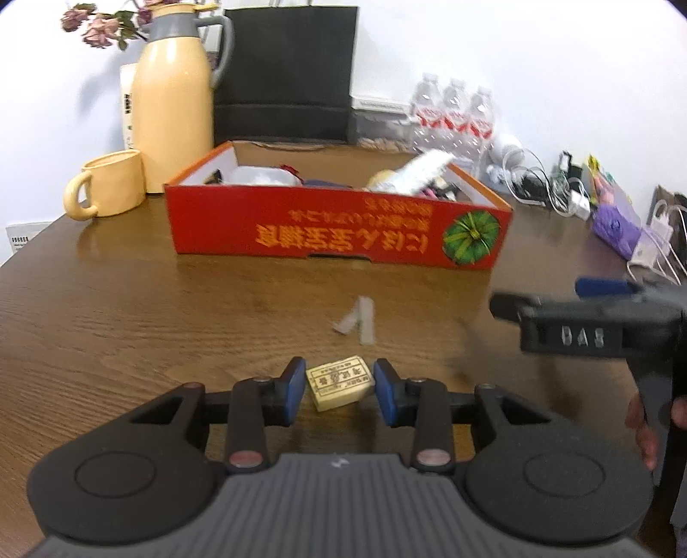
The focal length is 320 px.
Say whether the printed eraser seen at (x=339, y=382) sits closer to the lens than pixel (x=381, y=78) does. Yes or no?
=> yes
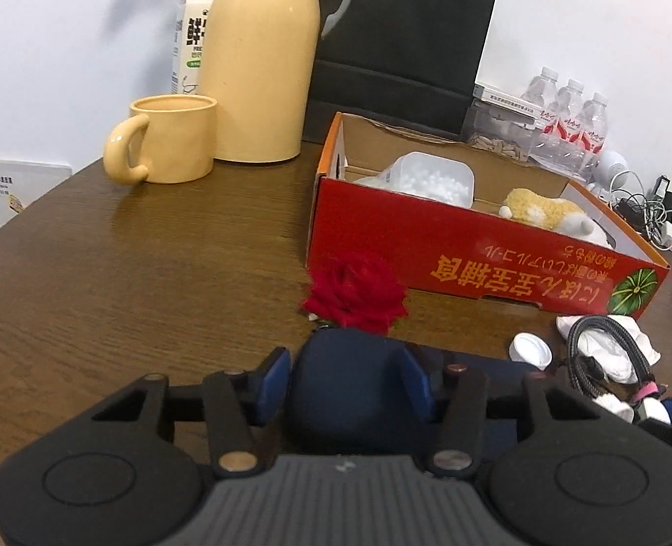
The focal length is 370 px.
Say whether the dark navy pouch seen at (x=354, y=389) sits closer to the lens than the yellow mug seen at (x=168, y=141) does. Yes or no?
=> yes
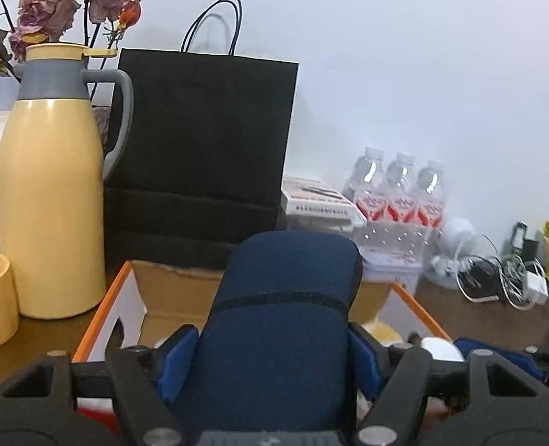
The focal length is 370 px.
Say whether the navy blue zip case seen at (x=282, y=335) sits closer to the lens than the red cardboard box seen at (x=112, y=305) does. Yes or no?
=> yes
